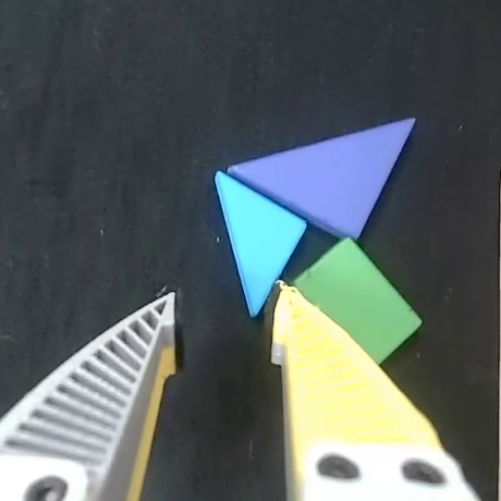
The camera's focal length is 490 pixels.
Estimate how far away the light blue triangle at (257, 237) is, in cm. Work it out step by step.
Actual span ≈ 2.5 cm
Edge pixels: (231, 245), (306, 225)
Apparent span = √((306 - 231)² + (245 - 225)²) = 78 px
Distance = focal length × actual span / apparent span = 490 × 2.5 / 78 = 15.7 cm
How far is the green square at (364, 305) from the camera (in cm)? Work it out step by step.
Actual span ≈ 3.5 cm
Edge pixels: (319, 259), (402, 343)
Apparent span = √((402 - 319)² + (343 - 259)²) = 118 px
Distance = focal length × actual span / apparent span = 490 × 3.5 / 118 = 14.5 cm
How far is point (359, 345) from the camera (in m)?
0.150
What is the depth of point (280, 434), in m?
0.152
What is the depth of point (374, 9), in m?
0.184
